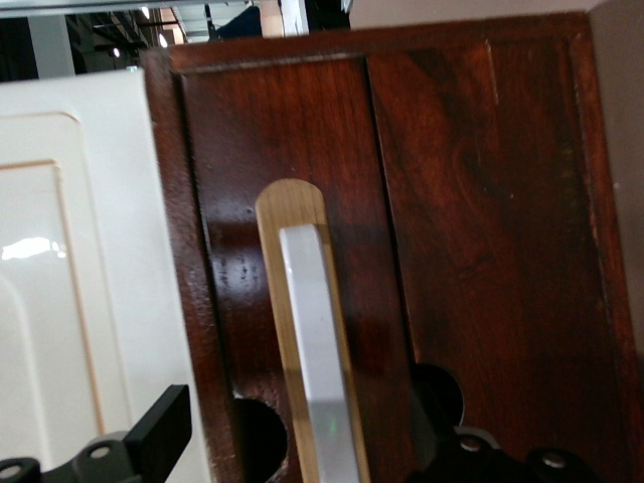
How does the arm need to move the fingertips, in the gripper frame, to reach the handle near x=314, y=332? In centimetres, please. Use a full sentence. Getting the fingertips onto the handle near x=314, y=332 requires moving 0.8cm to the right, 2.7cm up and 2.5cm back.
